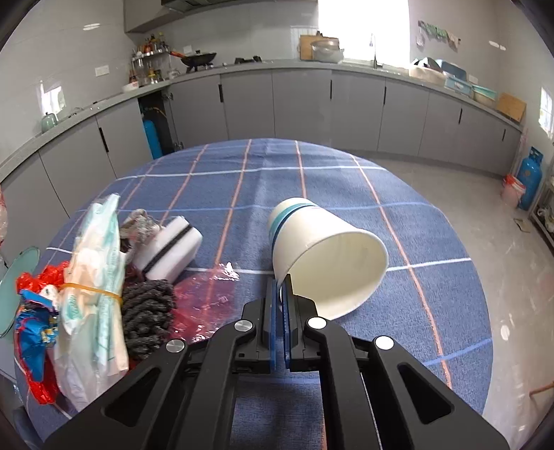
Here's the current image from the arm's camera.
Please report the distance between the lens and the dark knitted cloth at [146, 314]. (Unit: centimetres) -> Somewhere near 9.5 cm.
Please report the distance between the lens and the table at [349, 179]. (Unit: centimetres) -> Somewhere near 28.7 cm.
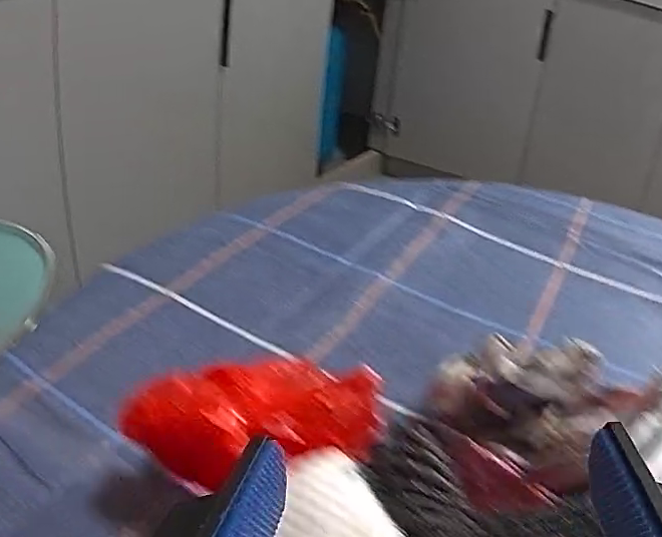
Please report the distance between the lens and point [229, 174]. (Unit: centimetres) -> Somewhere near 135.8 cm.
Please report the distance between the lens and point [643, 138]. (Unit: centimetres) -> Somewhere near 156.1 cm.
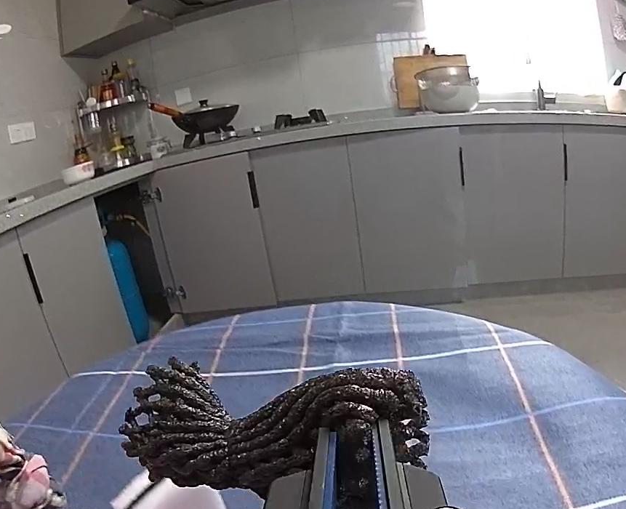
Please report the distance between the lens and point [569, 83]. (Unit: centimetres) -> Somewhere near 194.4 cm.
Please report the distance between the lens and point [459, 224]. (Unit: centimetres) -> Somewhere near 170.7 cm.
